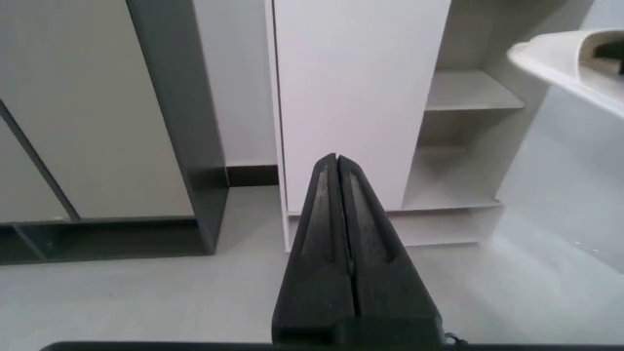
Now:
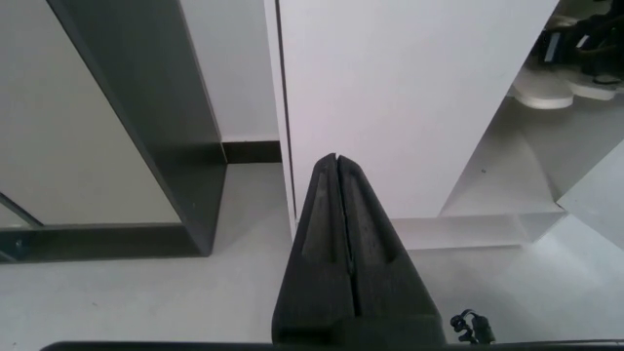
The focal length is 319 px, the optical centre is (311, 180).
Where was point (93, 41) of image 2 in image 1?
[155, 65]
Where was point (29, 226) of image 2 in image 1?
[69, 219]
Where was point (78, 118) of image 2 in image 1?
[134, 119]
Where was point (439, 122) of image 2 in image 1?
[387, 122]
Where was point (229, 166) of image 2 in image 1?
[231, 189]
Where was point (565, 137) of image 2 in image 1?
[493, 146]
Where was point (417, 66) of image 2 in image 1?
[366, 80]
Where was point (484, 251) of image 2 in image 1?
[447, 248]
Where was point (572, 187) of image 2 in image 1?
[502, 182]
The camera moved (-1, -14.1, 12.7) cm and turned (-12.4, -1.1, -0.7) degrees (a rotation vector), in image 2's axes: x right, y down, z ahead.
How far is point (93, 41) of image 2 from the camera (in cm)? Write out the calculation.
In image 1: (155, 65)
Lens distortion: small
Without the rotation = (155, 65) rotated by (12.4, 1.1, 0.7) degrees = (148, -22)
Disparity in y = -22 − 41 = -63 px
Pixels from centre = -22 − 180 = -202 px
Depth = (focal length × move down − pixels from centre × move ahead) ÷ disparity = (319 × (-14.1) − (-202) × 12.7) ÷ (-63) = (-4497.9 − (-2565.4)) ÷ (-63) = -1932.5 ÷ (-63) = 30.7 cm
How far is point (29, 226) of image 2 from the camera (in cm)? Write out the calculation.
In image 1: (69, 219)
Lens distortion: small
Without the rotation = (69, 219) rotated by (12.4, 1.1, 0.7) degrees = (79, 147)
Disparity in y = 147 − 226 = -79 px
Pixels from centre = 147 − 180 = -33 px
Depth = (focal length × move down − pixels from centre × move ahead) ÷ disparity = (319 × (-14.1) − (-33) × 12.7) ÷ (-79) = (-4497.9 − (-419.1)) ÷ (-79) = -4078.8 ÷ (-79) = 51.6 cm
